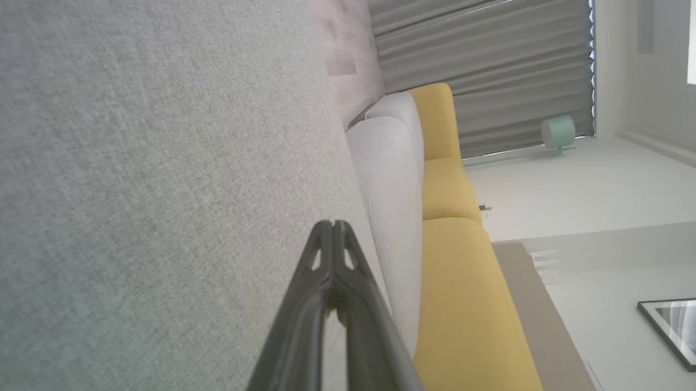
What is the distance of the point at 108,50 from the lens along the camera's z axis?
11.6 centimetres

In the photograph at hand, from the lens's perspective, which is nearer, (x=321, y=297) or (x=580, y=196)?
(x=321, y=297)

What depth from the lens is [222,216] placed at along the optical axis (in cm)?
16.0

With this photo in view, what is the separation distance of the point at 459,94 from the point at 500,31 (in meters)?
0.681

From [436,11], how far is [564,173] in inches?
78.30

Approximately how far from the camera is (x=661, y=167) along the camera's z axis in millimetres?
2316

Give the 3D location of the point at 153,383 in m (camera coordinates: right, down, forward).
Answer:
(-0.079, 0.076, 0.114)

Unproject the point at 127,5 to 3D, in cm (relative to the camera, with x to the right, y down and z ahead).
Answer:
(-9.6, -8.4, 12.7)

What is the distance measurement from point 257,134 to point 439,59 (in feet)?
11.757

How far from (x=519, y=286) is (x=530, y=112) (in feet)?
8.144

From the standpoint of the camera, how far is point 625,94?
3.079 m

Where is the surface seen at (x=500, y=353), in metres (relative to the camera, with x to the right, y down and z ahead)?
(0.430, 0.446, 0.861)

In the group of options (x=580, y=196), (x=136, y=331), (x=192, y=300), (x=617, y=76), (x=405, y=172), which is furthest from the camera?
(x=617, y=76)

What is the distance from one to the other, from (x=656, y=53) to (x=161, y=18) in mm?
3821

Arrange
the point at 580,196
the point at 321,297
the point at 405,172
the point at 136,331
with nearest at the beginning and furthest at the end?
1. the point at 321,297
2. the point at 136,331
3. the point at 405,172
4. the point at 580,196

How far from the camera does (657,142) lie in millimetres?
2667

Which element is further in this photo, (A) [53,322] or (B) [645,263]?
(B) [645,263]

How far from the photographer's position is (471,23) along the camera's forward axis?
315.5cm

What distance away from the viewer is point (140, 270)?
0.116m

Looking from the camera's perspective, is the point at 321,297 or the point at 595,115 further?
the point at 595,115

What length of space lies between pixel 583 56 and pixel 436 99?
1640mm

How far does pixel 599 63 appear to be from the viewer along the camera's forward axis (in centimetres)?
304.0

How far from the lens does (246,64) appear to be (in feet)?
0.668
